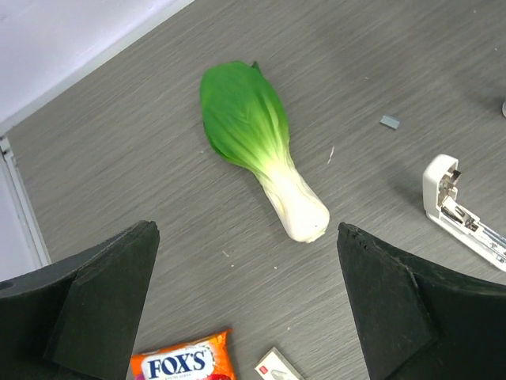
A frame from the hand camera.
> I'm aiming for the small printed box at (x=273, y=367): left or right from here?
right
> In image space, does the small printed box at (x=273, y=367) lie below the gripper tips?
yes
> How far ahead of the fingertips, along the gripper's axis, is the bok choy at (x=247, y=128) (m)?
0.204
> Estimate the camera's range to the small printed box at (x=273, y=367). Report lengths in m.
0.351
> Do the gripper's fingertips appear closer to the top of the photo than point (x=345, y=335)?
yes
